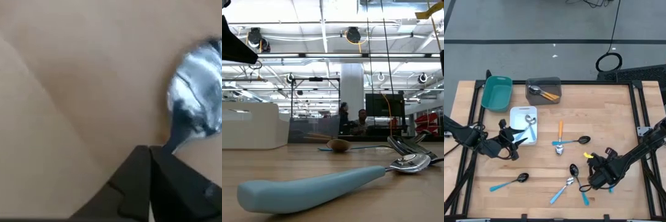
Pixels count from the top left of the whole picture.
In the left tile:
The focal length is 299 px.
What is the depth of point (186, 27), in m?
0.109
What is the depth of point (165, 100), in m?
0.110
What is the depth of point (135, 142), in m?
0.109
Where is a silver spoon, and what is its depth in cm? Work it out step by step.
Location: (206, 88)
Edge pixels: (201, 138), (206, 39)
Size in the image = sqrt((206 - 201)^2 + (138 - 39)^2) = 99 px
True size ≈ 3.7 cm
Depth = focal length * true size / size in the image = 299 * 3.7 / 99 = 11.2 cm
